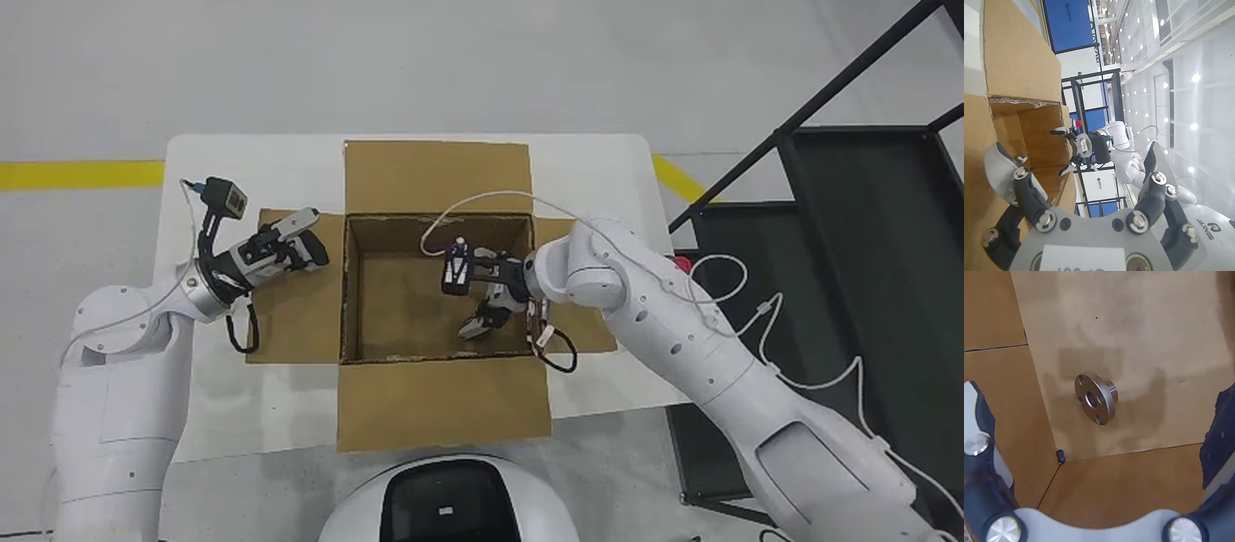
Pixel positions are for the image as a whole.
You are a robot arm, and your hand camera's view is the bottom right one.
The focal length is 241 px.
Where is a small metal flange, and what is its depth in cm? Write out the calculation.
Position in the image: (1095, 397)
Edge pixels: (1087, 374), (1109, 421)
Size in pixels = sqrt((1109 - 1087)^2 + (421 - 374)^2) = 52 px
Actual size ≈ 5.0 cm
Depth = focal length * actual size / size in pixels = 241 * 5.0 / 52 = 23.2 cm
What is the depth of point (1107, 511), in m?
0.193
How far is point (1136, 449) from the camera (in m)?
0.271
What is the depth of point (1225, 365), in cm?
24.2
